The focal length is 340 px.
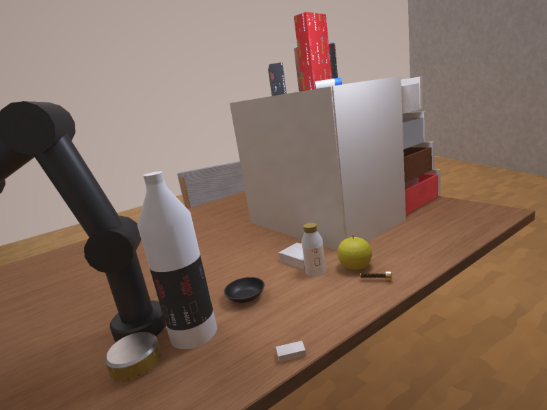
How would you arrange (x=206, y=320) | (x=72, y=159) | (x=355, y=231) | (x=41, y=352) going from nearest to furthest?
1. (x=72, y=159)
2. (x=206, y=320)
3. (x=41, y=352)
4. (x=355, y=231)

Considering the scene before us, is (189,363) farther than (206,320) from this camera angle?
No

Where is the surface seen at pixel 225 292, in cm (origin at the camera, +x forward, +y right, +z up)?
(72.9, -10.1, -18.7)

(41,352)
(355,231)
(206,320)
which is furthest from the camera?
(355,231)

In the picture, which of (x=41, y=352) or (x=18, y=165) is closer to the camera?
(x=18, y=165)

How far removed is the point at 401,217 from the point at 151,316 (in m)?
0.716

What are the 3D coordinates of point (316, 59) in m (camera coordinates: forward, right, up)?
(0.889, 0.113, 0.380)

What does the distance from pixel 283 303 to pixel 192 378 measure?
227mm

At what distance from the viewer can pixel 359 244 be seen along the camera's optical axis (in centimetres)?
75.2

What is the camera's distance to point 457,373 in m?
1.404

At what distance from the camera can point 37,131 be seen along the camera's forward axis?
519mm

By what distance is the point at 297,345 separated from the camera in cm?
55.7

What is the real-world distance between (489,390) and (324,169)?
116.5 cm

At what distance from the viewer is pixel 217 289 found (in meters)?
0.790

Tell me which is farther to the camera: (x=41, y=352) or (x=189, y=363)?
(x=41, y=352)

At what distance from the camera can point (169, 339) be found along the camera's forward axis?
638 millimetres

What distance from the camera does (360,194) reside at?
0.860 meters

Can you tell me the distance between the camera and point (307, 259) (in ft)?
2.539

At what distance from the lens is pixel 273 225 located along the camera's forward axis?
1.082m

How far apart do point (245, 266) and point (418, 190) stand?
0.584m

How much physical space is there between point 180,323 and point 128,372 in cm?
10.4

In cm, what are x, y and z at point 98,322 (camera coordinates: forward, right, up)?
(73.2, -37.6, -25.1)

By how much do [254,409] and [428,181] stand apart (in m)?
0.879
